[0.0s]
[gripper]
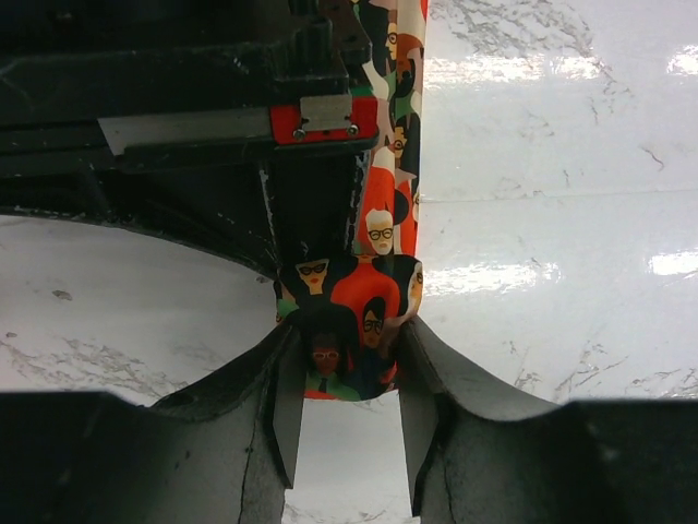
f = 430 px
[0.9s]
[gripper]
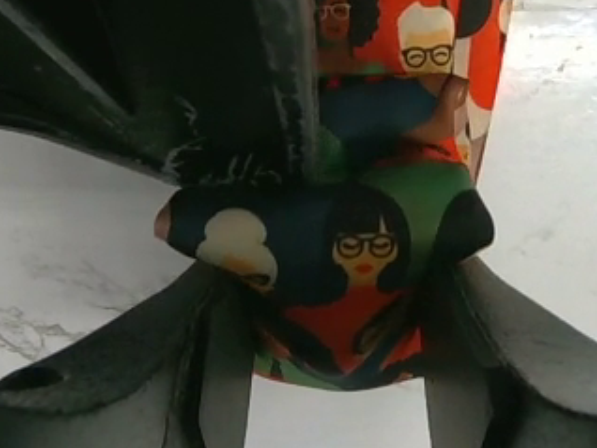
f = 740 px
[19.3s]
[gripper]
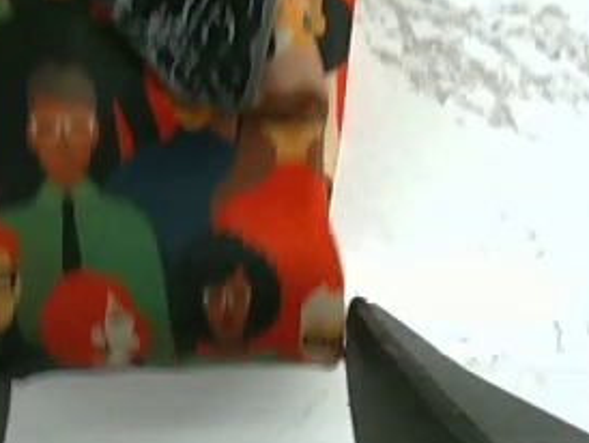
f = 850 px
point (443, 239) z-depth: 17 cm.
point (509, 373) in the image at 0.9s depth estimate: 7 cm.
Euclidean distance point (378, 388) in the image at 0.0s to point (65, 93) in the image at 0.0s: 11 cm.
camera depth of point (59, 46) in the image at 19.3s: 11 cm.
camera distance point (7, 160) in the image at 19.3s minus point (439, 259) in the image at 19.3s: -6 cm.
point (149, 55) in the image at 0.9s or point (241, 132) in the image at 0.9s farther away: Point (241, 132) in the image at 0.9s.
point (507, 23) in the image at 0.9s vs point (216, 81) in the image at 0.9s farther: Point (507, 23) in the image at 0.9s.
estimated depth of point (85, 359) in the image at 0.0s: 17 cm.
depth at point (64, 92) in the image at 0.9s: 8 cm.
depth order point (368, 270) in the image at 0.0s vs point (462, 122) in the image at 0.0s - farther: Point (462, 122) in the image at 0.0s.
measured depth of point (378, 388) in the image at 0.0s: 13 cm.
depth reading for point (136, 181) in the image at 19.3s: 11 cm.
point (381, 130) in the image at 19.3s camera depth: 16 cm.
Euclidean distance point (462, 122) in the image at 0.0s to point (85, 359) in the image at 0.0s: 18 cm.
